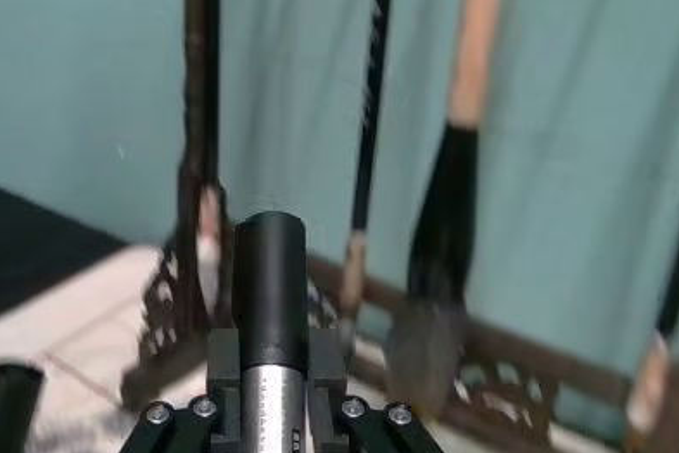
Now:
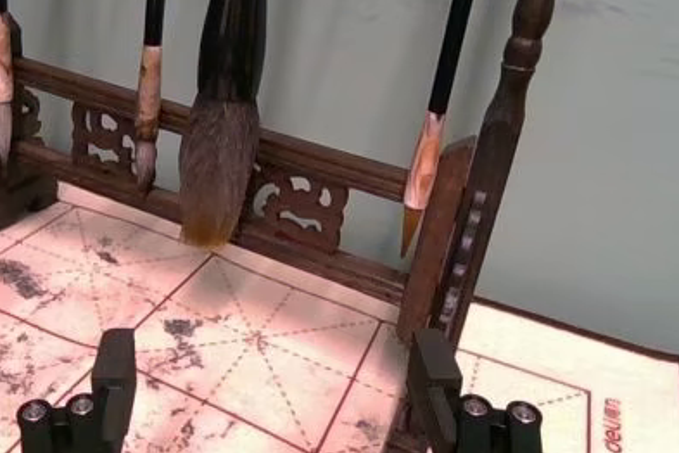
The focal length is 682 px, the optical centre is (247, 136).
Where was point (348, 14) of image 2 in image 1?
[544, 175]
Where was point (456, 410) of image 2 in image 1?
on the gripper
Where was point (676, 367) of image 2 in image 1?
out of view
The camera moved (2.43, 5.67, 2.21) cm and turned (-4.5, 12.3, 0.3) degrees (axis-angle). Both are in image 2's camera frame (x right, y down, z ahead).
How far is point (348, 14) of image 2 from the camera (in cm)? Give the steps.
In image 1: (544, 175)
Lens distortion: small
With the camera's turn undone = (544, 175) rotated by (4.5, -12.3, -0.3) degrees = (382, 119)
Shift in y = 119 - 14 = 105 px
Pixels from centre = 119 - 136 = -17 px
Depth = (focal length · move down - pixels from centre · move ahead) / shift = (682 · 5.67 - (-17) · 2.21) / 105 = (3866.94 - (-37.57)) / 105 = 3904.51 / 105 = 37.2 cm
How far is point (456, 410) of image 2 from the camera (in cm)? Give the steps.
In image 1: it moves with the camera, so can't triangulate
Depth by eye ≈ 14.6 cm
